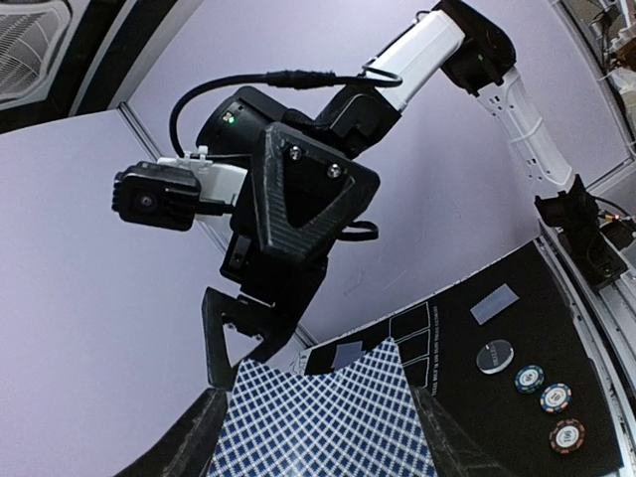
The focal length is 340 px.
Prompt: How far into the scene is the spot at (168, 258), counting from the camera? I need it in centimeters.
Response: 82

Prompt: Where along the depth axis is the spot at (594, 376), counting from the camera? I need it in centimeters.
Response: 28

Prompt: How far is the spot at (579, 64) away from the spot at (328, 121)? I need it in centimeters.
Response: 65

